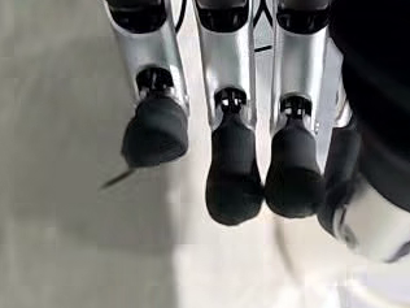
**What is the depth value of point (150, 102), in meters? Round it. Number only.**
0.13

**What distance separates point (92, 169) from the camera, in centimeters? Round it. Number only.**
19

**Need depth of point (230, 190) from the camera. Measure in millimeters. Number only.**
132

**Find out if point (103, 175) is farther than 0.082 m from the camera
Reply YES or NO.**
YES

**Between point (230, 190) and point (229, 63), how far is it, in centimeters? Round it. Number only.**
4

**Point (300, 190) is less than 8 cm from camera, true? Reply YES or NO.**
NO

